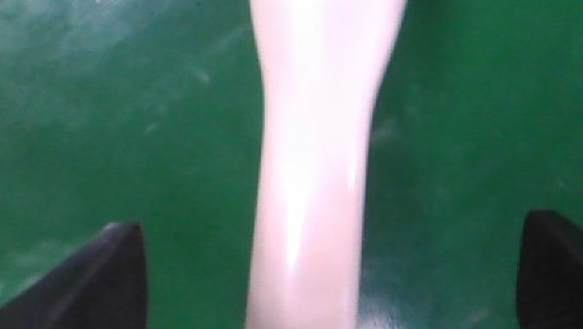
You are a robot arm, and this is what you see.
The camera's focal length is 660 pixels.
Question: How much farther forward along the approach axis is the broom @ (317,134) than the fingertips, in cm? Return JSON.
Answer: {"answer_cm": 3.2}

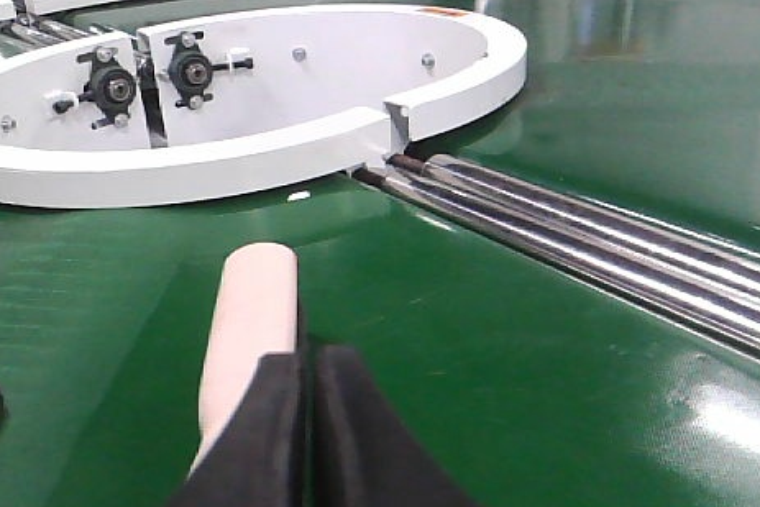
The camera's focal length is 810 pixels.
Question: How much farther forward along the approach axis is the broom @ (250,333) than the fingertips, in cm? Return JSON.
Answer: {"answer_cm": 20.5}

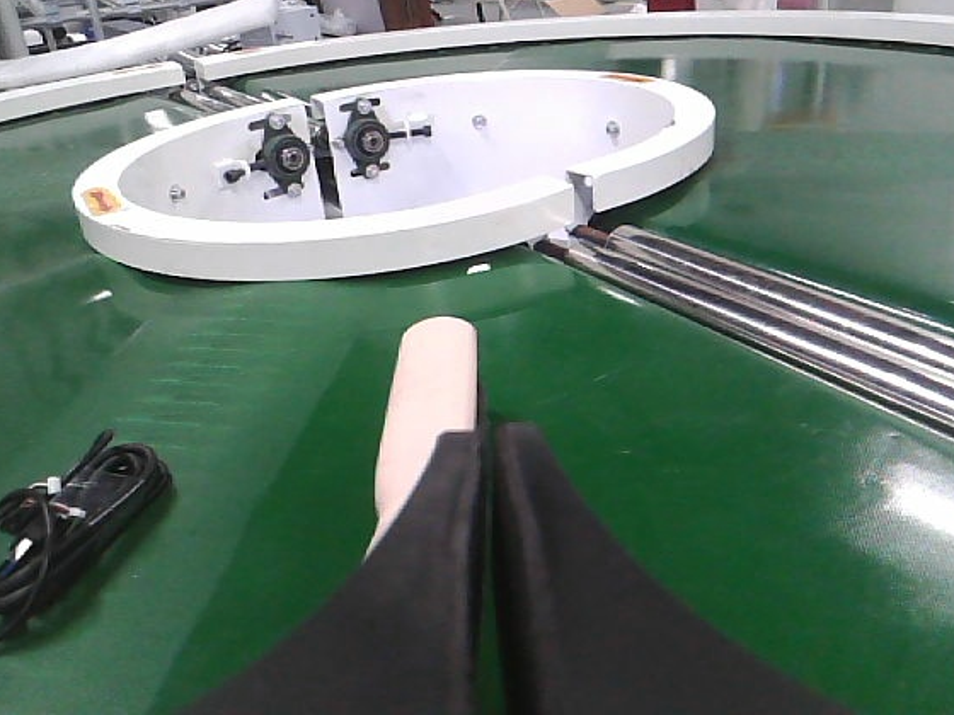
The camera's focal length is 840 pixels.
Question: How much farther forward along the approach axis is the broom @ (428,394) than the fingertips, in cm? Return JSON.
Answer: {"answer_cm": 21.9}

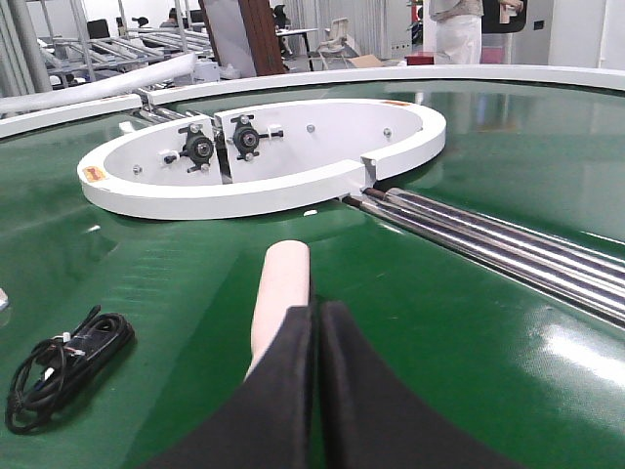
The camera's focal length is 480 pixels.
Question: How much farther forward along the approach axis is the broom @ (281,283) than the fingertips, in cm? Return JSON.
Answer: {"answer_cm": 22.0}

